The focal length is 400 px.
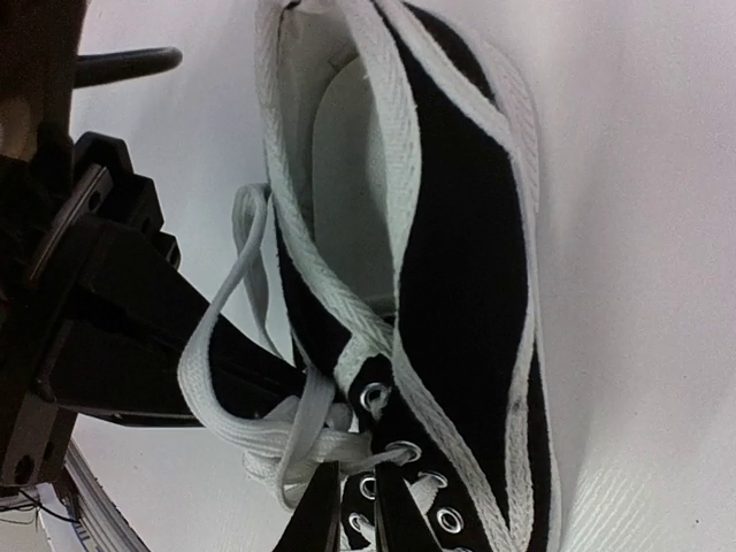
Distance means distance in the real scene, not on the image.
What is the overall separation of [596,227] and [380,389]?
8.8cm

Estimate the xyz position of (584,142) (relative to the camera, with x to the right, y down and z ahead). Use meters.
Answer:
(0.077, -0.046, 0.115)

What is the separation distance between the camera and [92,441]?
33.4 centimetres

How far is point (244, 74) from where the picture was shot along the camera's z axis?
198 mm

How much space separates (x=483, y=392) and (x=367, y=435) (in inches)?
1.42

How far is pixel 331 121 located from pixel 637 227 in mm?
109

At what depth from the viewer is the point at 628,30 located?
0.102 metres

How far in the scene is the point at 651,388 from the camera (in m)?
0.104

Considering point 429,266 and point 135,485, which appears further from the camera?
point 135,485

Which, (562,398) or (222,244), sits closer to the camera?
(562,398)

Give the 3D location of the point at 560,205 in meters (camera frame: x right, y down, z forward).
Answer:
(0.068, -0.024, 0.121)

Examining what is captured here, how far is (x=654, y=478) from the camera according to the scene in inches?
3.97

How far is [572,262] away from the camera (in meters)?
0.119

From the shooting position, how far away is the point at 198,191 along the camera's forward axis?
0.217 meters

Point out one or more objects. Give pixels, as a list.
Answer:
- white laces (208, 392)

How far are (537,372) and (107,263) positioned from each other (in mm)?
103

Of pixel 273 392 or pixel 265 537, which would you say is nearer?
pixel 273 392

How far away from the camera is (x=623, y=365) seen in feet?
0.361
